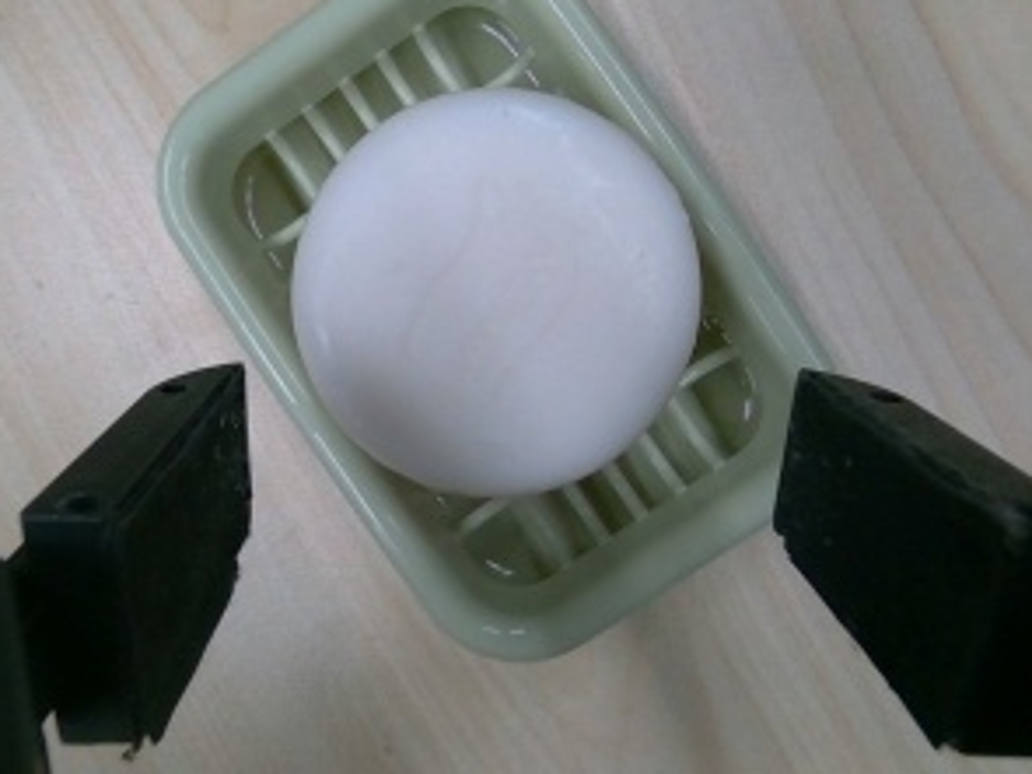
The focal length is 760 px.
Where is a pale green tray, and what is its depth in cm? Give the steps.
Position in the image: (680, 499)
Edge pixels: (311, 15), (687, 572)
Apparent size = √((687 − 311)² + (572 − 15)²) = 672 px
True size ≈ 11.8 cm
Distance from the camera = focal length × true size / apparent size = 760 × 11.8 / 672 = 13.3 cm
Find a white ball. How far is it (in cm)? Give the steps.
Position in the image: (495, 278)
Edge pixels: (496, 92), (496, 495)
Apparent size = 495 − 92 = 403 px
True size ≈ 6.2 cm
Distance from the camera = focal length × true size / apparent size = 760 × 6.2 / 403 = 11.7 cm
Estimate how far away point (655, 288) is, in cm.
11.3
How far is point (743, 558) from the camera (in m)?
0.164
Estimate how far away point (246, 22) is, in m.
0.165
